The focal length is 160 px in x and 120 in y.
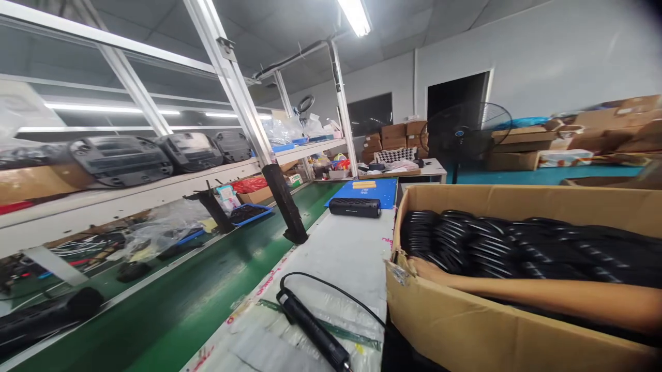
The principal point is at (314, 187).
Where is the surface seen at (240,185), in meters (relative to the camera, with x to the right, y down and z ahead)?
(-0.591, -0.018, 1.302)

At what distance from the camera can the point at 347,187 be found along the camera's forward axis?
1.173 m

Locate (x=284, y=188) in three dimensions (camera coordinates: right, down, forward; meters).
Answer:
(-0.097, 0.005, 0.537)

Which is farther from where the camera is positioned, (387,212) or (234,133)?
(387,212)

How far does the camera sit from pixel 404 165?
131.6 centimetres

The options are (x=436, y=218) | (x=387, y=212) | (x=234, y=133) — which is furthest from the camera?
(x=387, y=212)

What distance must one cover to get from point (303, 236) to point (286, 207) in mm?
185

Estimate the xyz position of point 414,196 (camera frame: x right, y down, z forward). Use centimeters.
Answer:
(43.1, 5.5, 69.6)

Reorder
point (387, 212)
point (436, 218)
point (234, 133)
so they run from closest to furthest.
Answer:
point (234, 133)
point (436, 218)
point (387, 212)

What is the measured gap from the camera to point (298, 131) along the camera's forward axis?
97.1 centimetres

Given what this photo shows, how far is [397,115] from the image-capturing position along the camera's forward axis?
9.987ft

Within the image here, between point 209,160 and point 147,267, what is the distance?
81.1 cm

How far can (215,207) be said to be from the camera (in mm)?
808

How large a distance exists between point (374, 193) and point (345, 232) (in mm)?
467

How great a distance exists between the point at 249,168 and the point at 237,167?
34mm

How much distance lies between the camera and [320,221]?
78.1 centimetres

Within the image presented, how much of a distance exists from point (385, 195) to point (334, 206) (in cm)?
36.9

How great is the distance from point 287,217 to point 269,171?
22.5cm

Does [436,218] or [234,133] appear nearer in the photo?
[234,133]

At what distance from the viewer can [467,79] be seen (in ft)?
8.111

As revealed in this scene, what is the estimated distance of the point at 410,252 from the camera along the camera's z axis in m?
0.491

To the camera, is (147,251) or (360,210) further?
(147,251)

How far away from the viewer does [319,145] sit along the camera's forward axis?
33.53 inches
